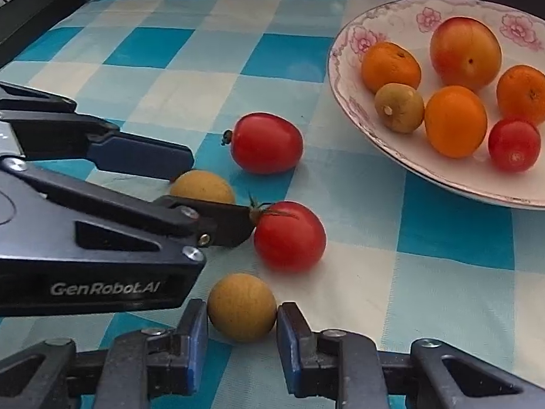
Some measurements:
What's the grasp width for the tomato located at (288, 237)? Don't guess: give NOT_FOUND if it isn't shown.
around 3.0 centimeters
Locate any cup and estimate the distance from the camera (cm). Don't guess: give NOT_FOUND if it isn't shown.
NOT_FOUND
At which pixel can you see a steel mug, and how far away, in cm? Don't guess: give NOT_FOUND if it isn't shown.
NOT_FOUND
